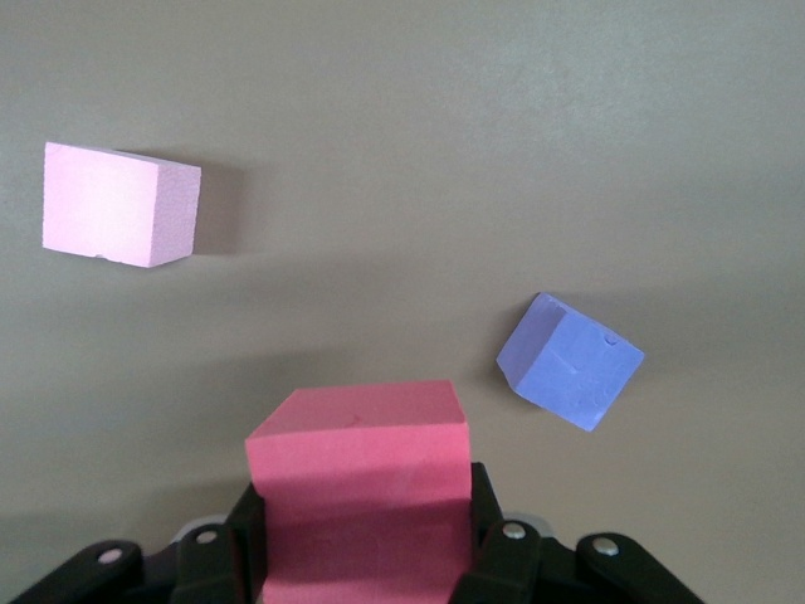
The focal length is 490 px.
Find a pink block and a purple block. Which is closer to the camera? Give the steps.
Pink block: pixel (359, 466), depth ≈ 12.9 cm
Purple block: pixel (562, 361), depth ≈ 29.8 cm
Compare the depths: 12.9 < 29.8
Answer: pink block
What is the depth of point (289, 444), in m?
0.13
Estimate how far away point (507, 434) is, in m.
0.37
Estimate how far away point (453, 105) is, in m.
0.31
